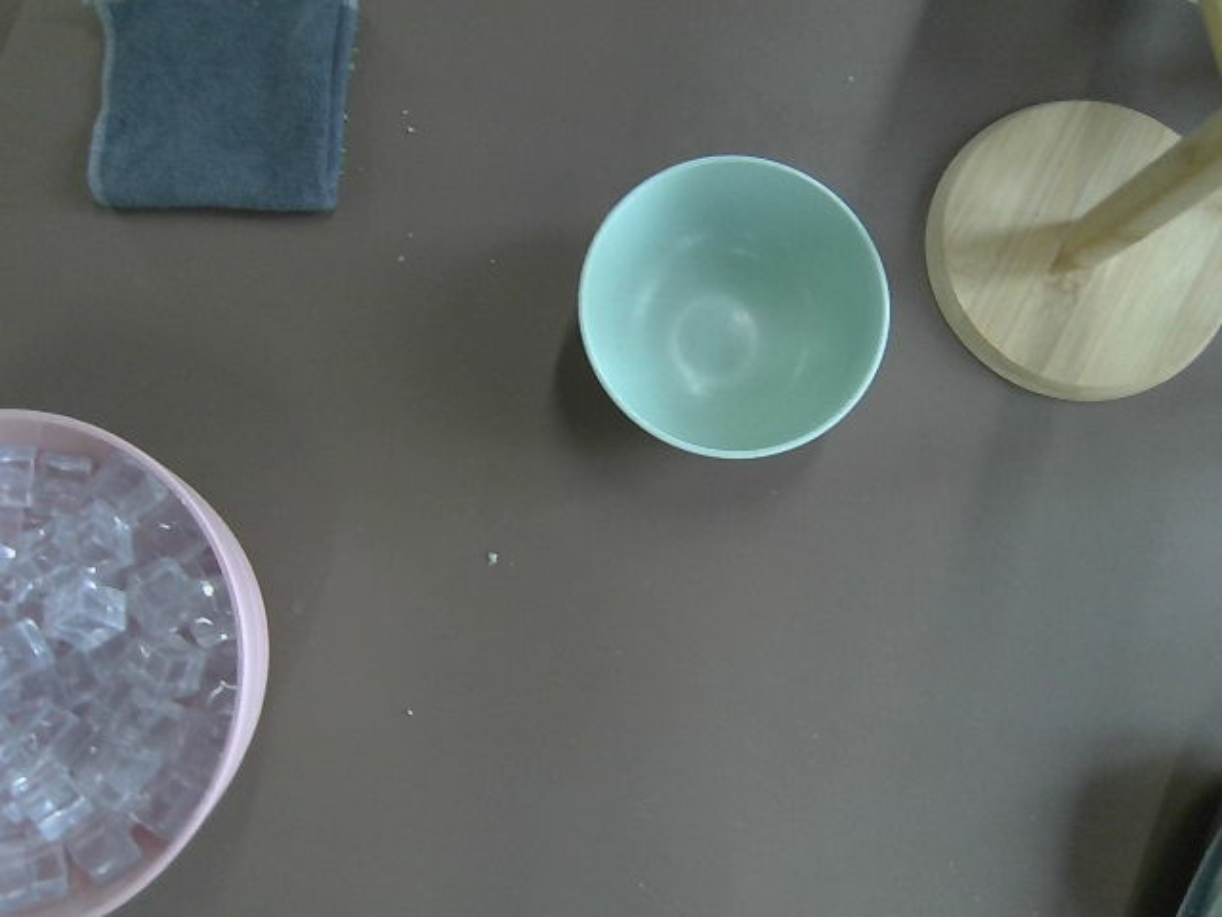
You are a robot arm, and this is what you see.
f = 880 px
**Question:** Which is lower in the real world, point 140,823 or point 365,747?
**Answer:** point 365,747

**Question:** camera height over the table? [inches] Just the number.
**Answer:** 16.9

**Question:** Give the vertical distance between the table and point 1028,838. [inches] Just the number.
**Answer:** 0.0

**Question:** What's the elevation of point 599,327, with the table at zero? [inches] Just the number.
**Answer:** 1.9

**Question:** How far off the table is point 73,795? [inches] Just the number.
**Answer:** 2.0

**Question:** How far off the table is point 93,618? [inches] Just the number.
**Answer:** 1.9

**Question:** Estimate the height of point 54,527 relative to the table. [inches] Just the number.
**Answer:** 1.9

